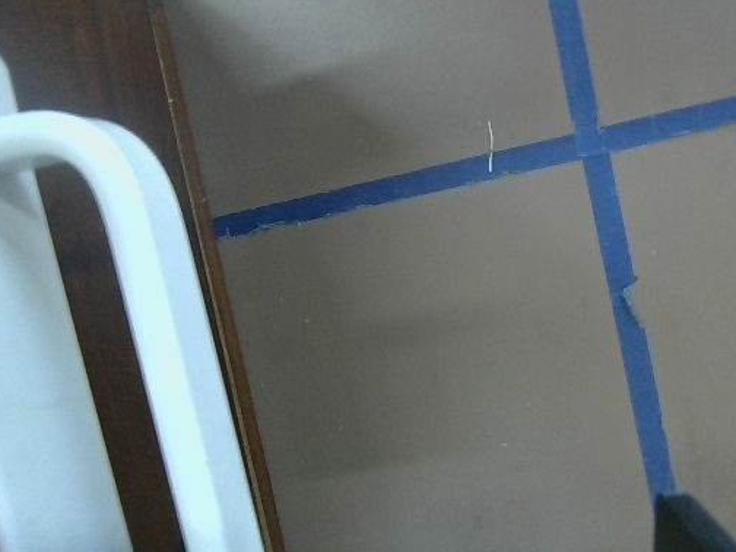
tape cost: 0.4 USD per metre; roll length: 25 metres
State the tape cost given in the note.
0.4 USD per metre

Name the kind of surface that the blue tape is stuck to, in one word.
Floor

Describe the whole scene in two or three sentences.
A plain greyish-brown surface is marked with crossing strips of blue tape, and a thin pale thread lies across one of them. On the left, a smooth white object with a curved, rounded bar sits over a dark brown wooden surface. A dark, blurry shape pokes in at the lower right corner.

Does the handle near [140, 352] fall at a range of less than 190mm from the camera?
Yes.

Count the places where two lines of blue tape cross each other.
Just one

